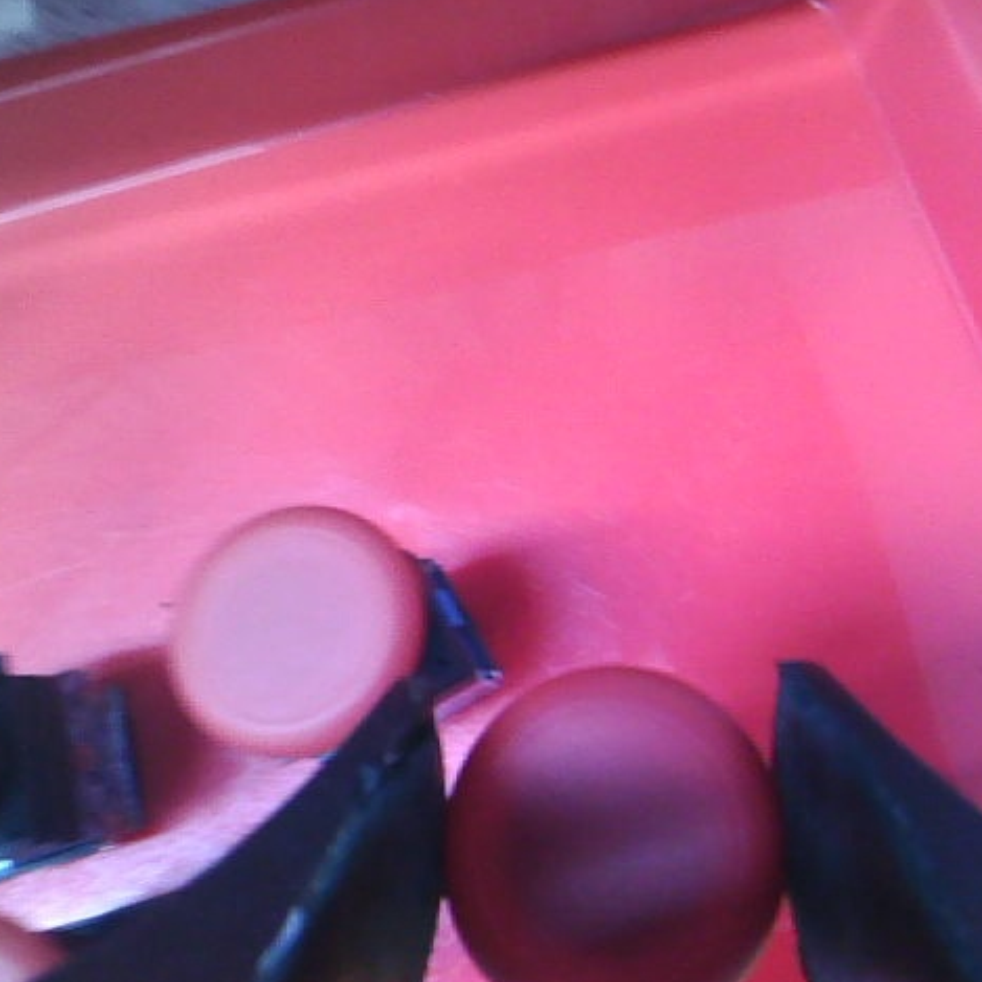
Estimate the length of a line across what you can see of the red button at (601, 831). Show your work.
Actual size ≈ 3.4 cm
Edges: (447, 831), (779, 831)
Apparent size = 779 − 447 = 332 px
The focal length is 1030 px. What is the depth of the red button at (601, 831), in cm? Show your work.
Depth = focal length × actual size ÷ apparent size = 1030 × 3.4 ÷ 332 = 10.5 cm
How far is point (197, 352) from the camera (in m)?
0.25
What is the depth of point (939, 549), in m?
0.23
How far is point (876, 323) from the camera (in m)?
0.25
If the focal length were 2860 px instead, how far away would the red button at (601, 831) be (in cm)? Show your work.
Depth = focal length × actual size ÷ apparent size = 2860 × 3.4 ÷ 332 = 29.3 cm
